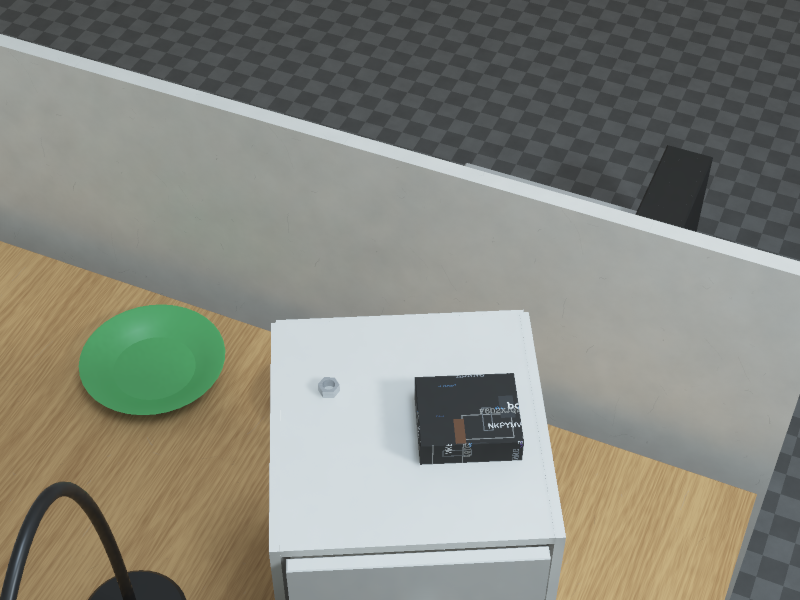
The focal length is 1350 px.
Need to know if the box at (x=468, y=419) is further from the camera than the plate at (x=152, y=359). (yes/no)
no

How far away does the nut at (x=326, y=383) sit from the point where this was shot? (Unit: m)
1.15 meters

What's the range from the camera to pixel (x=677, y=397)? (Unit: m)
1.58 meters

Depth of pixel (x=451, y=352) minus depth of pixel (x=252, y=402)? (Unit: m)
-0.48 meters

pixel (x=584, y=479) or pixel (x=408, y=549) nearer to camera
pixel (x=408, y=549)

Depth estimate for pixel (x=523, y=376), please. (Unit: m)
1.16 meters

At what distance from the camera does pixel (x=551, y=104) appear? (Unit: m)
3.54 meters

